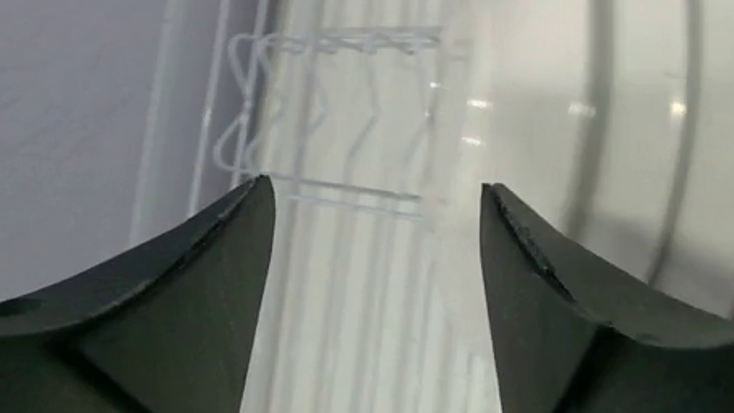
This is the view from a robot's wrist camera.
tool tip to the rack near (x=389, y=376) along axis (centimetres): 5
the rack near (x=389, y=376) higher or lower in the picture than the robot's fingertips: lower
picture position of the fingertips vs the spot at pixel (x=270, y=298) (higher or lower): higher
